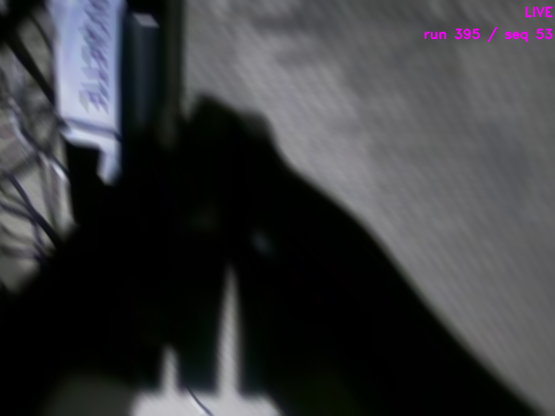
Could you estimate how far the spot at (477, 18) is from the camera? Approximately 38.7 cm.
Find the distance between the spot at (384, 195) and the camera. 45.1 cm or so.
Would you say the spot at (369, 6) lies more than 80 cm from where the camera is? nope
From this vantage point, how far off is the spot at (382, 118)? I'd say 42.1 cm.
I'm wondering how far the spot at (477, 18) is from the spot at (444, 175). Approximately 10.3 cm.
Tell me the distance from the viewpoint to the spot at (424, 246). Roughly 47.3 cm.
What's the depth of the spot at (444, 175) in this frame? The spot at (444, 175) sits about 44.3 cm away.
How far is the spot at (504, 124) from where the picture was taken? 42.4 cm or so.
